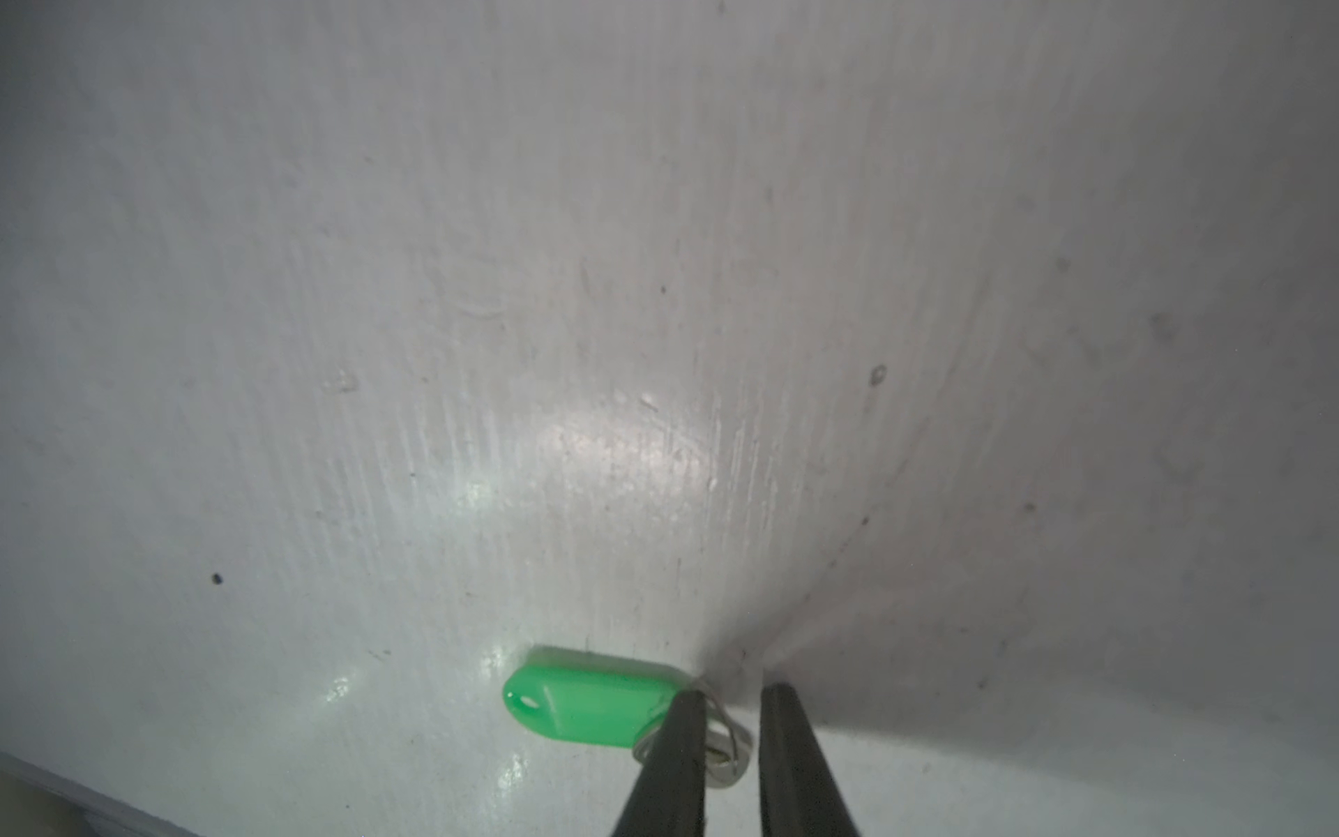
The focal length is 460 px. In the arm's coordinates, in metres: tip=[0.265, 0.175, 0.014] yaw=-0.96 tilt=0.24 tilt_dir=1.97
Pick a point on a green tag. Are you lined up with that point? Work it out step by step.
Green tag: at (588, 699)
Spot straight below the gripper: (712, 696)
Error right in the image ≈ -0.027 m
Error up in the image ≈ -0.003 m
Image right, in the arm's axes = (cos(yaw), sin(yaw)) = (cos(-0.96), sin(-0.96)) = (0.574, -0.819)
Image up, in the arm's axes = (-sin(yaw), cos(yaw)) = (0.819, 0.574)
Move = error right * image right + error up * image up = -0.027 * (0.574, -0.819) + (-0.003) * (0.819, 0.574) = (-0.018, 0.020) m
Target = tip + move = (0.265, 0.175) + (-0.018, 0.020) = (0.247, 0.195) m
Length of the move = sqrt((-0.018)^2 + 0.020^2) = 0.027 m
Lined up (within 0.02 m)? 0.027 >= 0.02, so no
